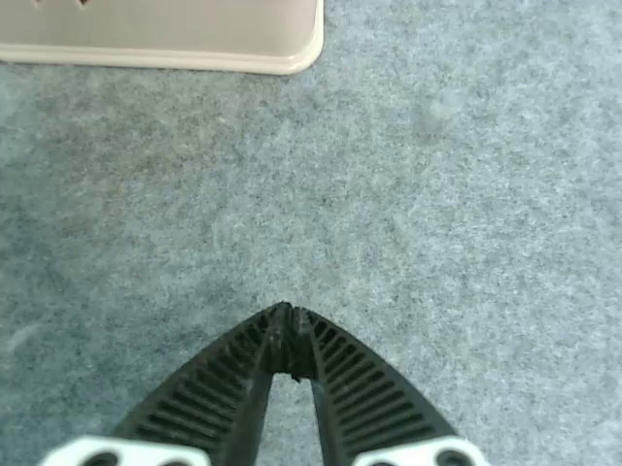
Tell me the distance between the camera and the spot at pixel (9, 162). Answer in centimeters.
About 16.3 centimetres.
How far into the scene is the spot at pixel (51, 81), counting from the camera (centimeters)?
About 17.6 centimetres.
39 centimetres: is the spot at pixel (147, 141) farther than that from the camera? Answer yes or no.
No.
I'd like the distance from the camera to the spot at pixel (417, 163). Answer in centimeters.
About 17.5 centimetres.
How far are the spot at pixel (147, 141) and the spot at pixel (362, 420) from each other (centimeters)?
About 13.5 centimetres.
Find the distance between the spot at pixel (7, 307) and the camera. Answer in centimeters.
About 14.6 centimetres.
